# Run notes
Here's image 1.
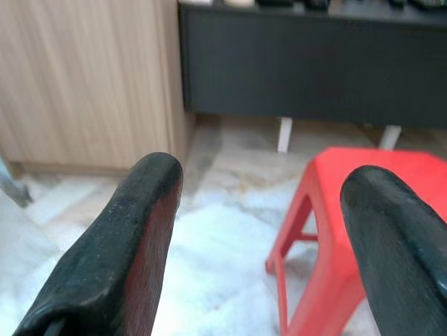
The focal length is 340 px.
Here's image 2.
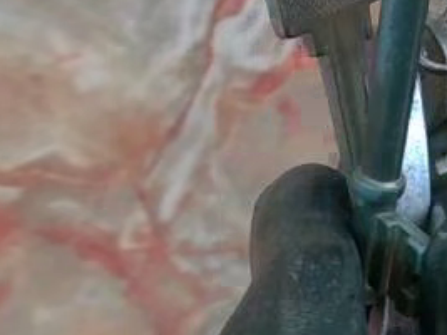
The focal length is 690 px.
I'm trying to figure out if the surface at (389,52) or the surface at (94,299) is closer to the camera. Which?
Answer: The surface at (389,52) is the nearer one.
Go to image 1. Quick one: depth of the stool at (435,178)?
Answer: Roughly 61.6 centimeters.
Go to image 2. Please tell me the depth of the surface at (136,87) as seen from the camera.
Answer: Close to 53.2 centimeters.
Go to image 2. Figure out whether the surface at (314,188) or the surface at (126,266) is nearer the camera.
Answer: Looks like the surface at (314,188).
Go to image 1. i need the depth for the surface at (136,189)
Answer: Roughly 8.0 centimeters from the viewpoint.
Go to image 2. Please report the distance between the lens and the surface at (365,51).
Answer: It's roughly 8.9 centimeters from the lens.
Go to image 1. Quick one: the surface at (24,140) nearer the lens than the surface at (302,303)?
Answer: No
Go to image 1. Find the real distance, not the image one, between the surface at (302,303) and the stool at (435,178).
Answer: Around 33.4 centimeters.
